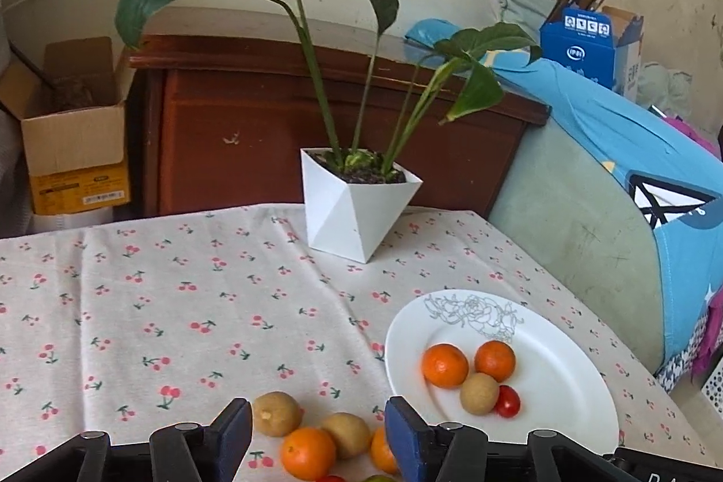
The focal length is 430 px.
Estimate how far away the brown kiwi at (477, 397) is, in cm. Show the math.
True size ≈ 2.8 cm
Edges: (472, 414), (486, 373)
Apparent size = √((486 − 472)² + (414 − 373)²) = 43 px
Depth = focal length × true size ÷ apparent size = 430 × 2.8 ÷ 43 = 28.0 cm
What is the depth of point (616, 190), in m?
0.399
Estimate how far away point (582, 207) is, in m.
0.447
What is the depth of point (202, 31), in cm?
29.3
